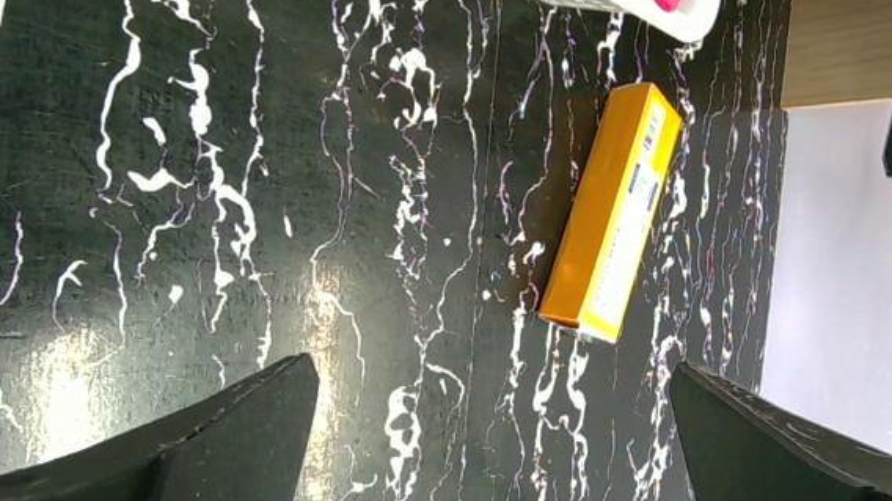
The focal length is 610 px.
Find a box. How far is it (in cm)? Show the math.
Location: (594, 270)
Edge pixels: (577, 196), (650, 220)
Span in pixels = sqrt((650 - 577)**2 + (220 - 196)**2) = 77 px
True span ~ 5.7 cm
Distance from the camera = focal length * true span / span in pixels = 610 * 5.7 / 77 = 45.2 cm
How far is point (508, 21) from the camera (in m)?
0.386
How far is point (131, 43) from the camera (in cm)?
23.9
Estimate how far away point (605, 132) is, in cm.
45.7
